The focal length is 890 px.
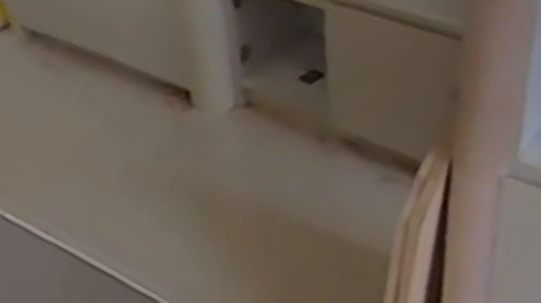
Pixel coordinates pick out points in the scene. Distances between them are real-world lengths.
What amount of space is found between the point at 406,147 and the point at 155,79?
0.836 metres

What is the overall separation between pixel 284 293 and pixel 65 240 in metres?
1.094

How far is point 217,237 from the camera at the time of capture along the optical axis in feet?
7.118

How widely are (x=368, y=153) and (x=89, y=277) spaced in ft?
5.038

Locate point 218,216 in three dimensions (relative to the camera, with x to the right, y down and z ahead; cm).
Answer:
(-12.7, 15.9, 219.1)

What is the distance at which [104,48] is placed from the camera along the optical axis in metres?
2.738

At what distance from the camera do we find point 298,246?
2101 mm

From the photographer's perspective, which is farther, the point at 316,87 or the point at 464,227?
the point at 316,87

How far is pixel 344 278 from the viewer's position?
2.077 meters

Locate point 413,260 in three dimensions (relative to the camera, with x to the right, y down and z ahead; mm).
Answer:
(218, 165, 1373)

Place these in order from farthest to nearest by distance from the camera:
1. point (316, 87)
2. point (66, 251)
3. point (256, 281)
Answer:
point (316, 87)
point (256, 281)
point (66, 251)

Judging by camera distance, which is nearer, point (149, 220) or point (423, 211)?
point (423, 211)

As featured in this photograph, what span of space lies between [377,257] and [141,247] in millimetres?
579

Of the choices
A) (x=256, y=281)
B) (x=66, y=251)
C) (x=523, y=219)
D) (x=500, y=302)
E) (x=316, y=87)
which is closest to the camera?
(x=66, y=251)

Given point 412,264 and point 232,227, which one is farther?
point 232,227

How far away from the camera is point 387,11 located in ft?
6.967

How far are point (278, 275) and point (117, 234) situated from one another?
41.3 centimetres

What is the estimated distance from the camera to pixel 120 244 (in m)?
2.216

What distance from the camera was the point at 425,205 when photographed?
134.0cm

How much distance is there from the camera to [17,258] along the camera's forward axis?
1.087m

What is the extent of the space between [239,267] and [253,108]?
0.620 m

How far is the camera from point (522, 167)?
1.246m

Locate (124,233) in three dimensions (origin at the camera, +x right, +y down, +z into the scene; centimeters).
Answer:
(-36.0, 20.2, 220.7)
